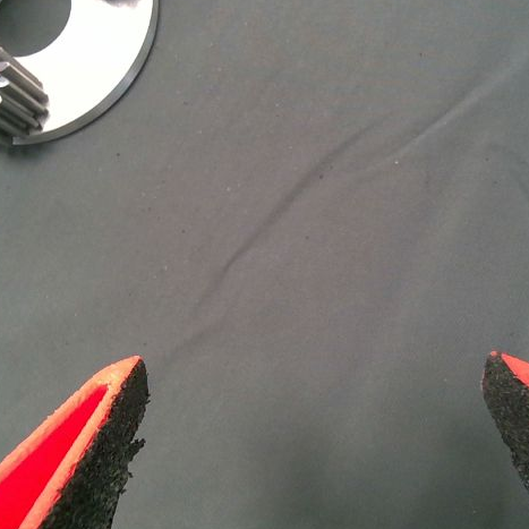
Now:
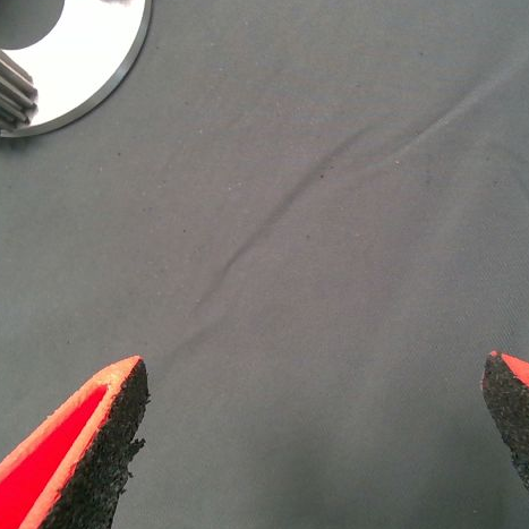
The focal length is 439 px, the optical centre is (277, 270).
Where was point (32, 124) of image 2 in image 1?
[44, 130]
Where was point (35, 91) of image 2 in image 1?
[46, 96]
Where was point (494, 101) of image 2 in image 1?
[494, 103]
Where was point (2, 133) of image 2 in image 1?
[15, 140]
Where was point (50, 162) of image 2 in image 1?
[59, 166]
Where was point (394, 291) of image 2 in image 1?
[395, 292]
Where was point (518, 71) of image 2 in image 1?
[518, 74]
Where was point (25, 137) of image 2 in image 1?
[37, 144]
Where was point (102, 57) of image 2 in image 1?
[109, 63]
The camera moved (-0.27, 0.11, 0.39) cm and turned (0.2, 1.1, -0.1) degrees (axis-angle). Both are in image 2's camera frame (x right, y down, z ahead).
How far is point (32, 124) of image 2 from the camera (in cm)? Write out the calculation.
Same point in image 1: (44, 130)
Lens distortion: small
Corrected for the turn = (44, 130) rotated by (-0.2, -1.1, 0.1) degrees = (34, 130)
Parallax in y = 130 - 124 = 6 px, too small to triangulate
Depth by eye ≈ 20.8 cm
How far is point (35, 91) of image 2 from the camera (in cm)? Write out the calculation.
Same point in image 1: (46, 96)
Lens distortion: small
Corrected for the turn = (46, 96) rotated by (-0.2, -1.1, 0.1) degrees = (36, 96)
Parallax in y = 96 - 91 = 5 px, too small to triangulate
Depth by eye ≈ 20.8 cm
